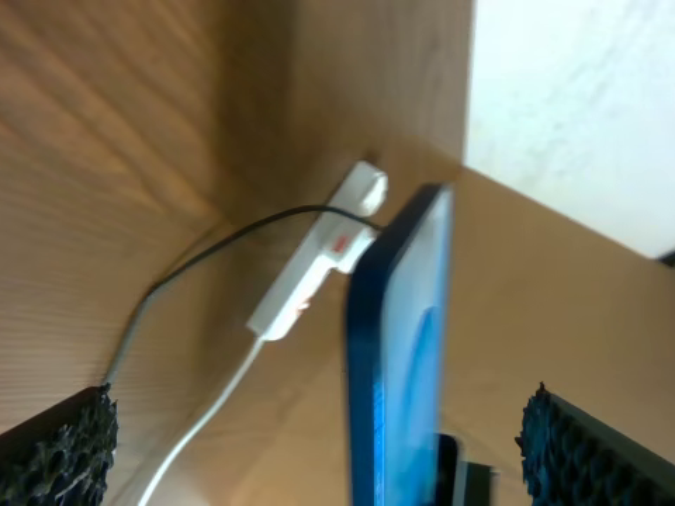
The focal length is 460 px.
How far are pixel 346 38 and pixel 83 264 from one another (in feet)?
0.758

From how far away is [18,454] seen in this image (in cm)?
6.9

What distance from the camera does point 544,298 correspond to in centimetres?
78.7

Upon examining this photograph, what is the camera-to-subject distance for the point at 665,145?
1.675 ft

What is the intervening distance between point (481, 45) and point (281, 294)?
0.382 meters

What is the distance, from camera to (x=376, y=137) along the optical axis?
1.543 ft

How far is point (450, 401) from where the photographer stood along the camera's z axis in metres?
0.782

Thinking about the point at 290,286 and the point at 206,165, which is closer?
the point at 206,165

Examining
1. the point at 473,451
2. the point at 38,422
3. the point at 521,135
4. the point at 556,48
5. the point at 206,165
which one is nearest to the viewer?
the point at 38,422

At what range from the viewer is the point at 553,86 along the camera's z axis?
53.8cm

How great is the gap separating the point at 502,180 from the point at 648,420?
453 mm

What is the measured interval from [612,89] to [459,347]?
470 millimetres

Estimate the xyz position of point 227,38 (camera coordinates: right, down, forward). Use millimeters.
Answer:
(-58, -112, 237)

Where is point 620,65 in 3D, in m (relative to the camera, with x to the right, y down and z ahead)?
(0.276, -0.183, 0.450)

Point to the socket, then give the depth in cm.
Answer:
(303, 279), 45.4 cm

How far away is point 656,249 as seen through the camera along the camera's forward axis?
2.419 feet

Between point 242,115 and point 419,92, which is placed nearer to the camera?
point 242,115

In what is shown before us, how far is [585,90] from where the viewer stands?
512mm
